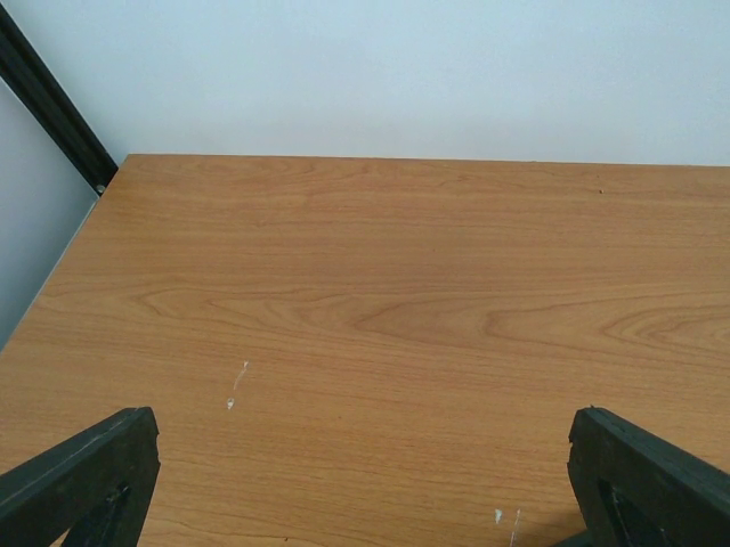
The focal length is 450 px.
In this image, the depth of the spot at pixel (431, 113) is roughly 44.0 cm.
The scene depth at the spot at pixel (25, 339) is 39.4 cm.
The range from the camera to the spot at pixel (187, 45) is 41.3 cm.
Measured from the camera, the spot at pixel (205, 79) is 44.2 cm away.
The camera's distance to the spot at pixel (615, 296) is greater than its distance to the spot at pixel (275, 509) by 7.0 cm.
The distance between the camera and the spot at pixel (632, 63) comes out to 37.5 cm.
